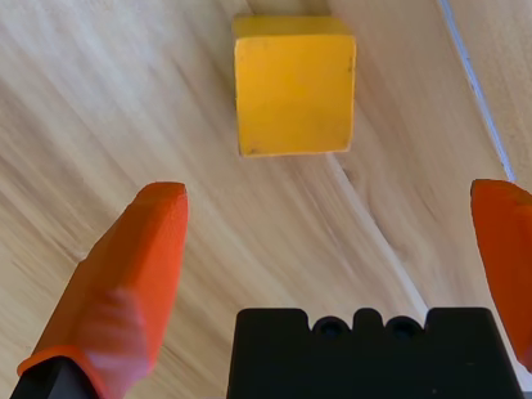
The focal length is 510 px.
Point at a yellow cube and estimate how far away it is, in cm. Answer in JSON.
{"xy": [294, 62], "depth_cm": 15.9}
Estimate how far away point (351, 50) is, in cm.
16.1
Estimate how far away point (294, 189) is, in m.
0.223
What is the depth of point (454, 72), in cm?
21.1
